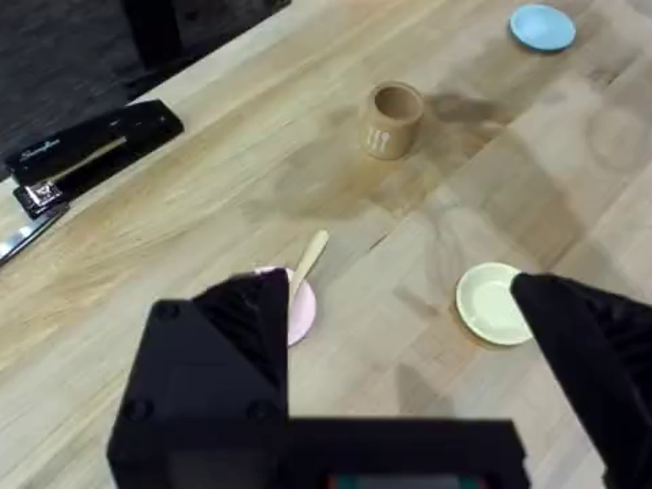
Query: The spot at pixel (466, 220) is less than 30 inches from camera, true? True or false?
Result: True.
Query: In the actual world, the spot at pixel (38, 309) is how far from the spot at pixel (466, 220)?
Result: ~16.6 inches.
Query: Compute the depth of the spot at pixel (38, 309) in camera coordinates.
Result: ~17.2 inches.
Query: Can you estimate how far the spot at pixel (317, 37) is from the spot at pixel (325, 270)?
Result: ~12.7 inches.
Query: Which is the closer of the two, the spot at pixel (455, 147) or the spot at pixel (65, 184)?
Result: The spot at pixel (65, 184).
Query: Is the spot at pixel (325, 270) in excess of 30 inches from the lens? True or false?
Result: False.
